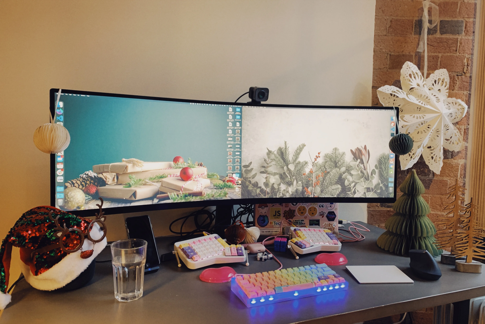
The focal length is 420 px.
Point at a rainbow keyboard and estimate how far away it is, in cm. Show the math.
Pixel: (286, 284)
Edges: (232, 290), (343, 279)
Span in the image = sqrt((343 - 232)^2 + (290 - 279)^2) = 112 px
Real span ≈ 29.0 cm
Depth = focal length * real span / span in the image = 420 * 29.0 / 112 = 108.8 cm
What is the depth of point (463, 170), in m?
1.84
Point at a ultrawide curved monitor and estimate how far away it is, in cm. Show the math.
Pixel: (218, 152)
Edges: (53, 154), (392, 154)
Span in the image = 392 - 53 = 339 px
Real span ≈ 115.5 cm
Depth = focal length * real span / span in the image = 420 * 115.5 / 339 = 143.1 cm
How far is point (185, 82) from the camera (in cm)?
160.1
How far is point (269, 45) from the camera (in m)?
1.72
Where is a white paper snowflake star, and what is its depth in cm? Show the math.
Pixel: (426, 115)
Edges: (409, 61), (438, 173)
Span in the image = sqrt((438 - 409)^2 + (173 - 61)^2) = 116 px
Real span ≈ 47.3 cm
Depth = focal length * real span / span in the image = 420 * 47.3 / 116 = 171.3 cm
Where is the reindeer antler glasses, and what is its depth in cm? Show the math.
Pixel: (78, 231)
Edges: (31, 253), (105, 220)
Span in the image = sqrt((105 - 31)^2 + (253 - 220)^2) = 81 px
Real span ≈ 20.3 cm
Depth = focal length * real span / span in the image = 420 * 20.3 / 81 = 105.3 cm
